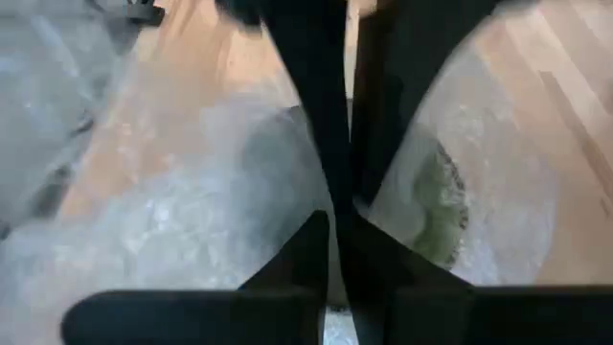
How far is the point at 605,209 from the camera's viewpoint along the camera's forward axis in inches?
8.81

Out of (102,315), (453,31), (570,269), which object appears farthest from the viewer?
(570,269)

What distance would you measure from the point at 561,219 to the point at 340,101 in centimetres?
22.3

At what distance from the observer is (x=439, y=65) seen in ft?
0.269

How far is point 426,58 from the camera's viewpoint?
81mm

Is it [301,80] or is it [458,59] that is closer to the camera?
[301,80]

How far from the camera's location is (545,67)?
30.5cm

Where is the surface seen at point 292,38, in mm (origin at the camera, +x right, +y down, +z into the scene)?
(-3, -35, 80)

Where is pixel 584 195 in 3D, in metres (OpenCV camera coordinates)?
(0.209, 0.016, 0.230)

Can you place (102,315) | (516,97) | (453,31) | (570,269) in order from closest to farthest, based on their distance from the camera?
(102,315), (453,31), (570,269), (516,97)

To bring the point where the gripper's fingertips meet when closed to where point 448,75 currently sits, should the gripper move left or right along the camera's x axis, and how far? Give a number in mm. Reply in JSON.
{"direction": "right", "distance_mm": 123}

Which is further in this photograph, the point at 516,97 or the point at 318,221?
the point at 516,97

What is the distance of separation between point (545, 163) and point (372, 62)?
0.779ft

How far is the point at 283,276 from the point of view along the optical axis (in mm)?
61

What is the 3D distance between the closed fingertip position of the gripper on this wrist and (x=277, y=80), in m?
0.204

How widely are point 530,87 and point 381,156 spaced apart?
11.07 inches

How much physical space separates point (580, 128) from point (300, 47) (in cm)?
30.1

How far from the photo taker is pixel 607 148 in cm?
25.4

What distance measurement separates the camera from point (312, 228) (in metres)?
0.087

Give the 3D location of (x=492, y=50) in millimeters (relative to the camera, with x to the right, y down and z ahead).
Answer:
(193, -127, 317)

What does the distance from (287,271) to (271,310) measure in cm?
3.0

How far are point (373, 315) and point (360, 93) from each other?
0.059 m

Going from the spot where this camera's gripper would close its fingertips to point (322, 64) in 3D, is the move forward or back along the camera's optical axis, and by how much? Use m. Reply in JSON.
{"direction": "back", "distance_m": 0.026}

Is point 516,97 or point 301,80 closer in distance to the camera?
point 301,80

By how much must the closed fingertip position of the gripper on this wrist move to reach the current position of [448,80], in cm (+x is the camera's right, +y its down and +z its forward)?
(12.1, -10.5, 17.4)

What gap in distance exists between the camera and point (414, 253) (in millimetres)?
72

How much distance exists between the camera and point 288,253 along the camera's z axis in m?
0.072
